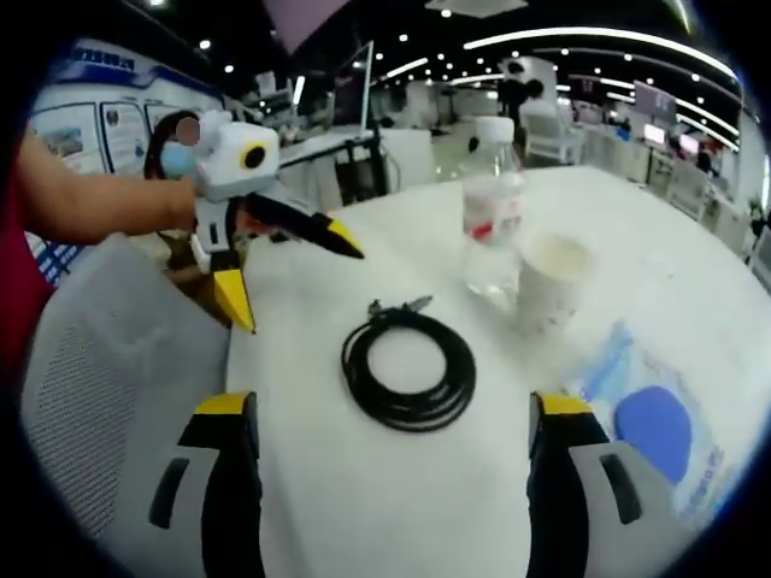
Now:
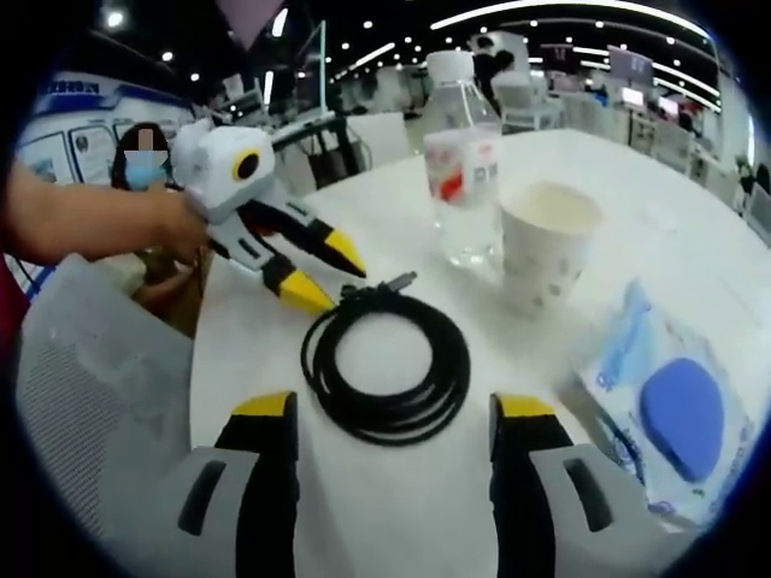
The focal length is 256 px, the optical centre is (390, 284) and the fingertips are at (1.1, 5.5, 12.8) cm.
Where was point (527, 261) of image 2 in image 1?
[534, 298]
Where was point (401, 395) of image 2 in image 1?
[418, 394]
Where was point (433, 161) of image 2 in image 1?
[469, 207]
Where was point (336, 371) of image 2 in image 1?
[367, 369]
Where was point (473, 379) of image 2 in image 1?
[478, 387]
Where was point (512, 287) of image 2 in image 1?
[521, 315]
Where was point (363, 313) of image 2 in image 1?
[389, 327]
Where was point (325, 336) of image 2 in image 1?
[360, 341]
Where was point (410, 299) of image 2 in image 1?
[428, 319]
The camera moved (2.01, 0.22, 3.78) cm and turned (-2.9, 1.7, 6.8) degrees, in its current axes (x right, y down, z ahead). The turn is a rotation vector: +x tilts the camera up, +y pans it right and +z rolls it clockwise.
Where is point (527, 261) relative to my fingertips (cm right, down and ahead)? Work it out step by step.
Match in image 1: (534, 298)
Lens distortion: too large to triangulate
Estimated depth ≈ 13.7 cm
Right of the camera ≈ 8.1 cm
Down from the camera ≈ -1.4 cm
Offset = (right, down, depth) − fingertips = (8.1, -1.4, 13.7) − (1.1, 5.5, 12.8) = (7.0, -6.9, 0.9) cm
Between the fingers? no
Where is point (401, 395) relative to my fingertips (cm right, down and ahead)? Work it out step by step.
Match in image 1: (418, 394)
Lens distortion: too large to triangulate
Estimated depth ≈ 13.7 cm
Right of the camera ≈ 0.6 cm
Down from the camera ≈ 6.4 cm
Offset = (right, down, depth) − fingertips = (0.6, 6.4, 13.7) − (1.1, 5.5, 12.8) = (-0.5, 0.9, 0.9) cm
Between the fingers? maybe
